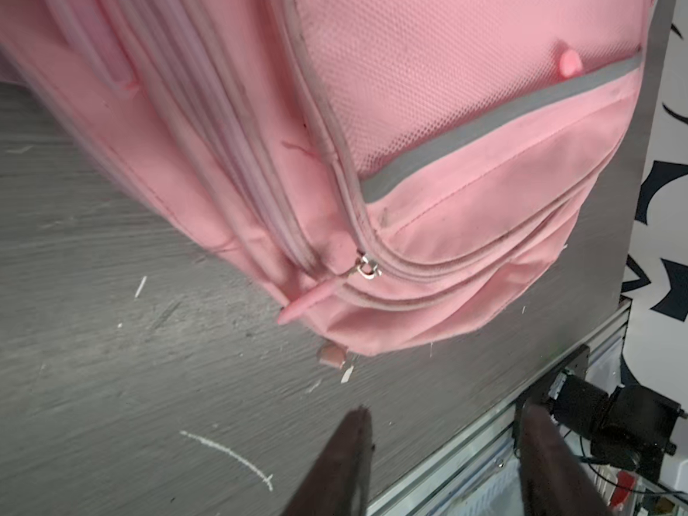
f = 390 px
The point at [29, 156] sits 16.5 cm from the camera.
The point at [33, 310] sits 18.0 cm from the camera.
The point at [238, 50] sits 12.4 cm from the camera.
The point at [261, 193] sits 14.9 cm from the camera.
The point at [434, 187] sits 16.6 cm from the camera.
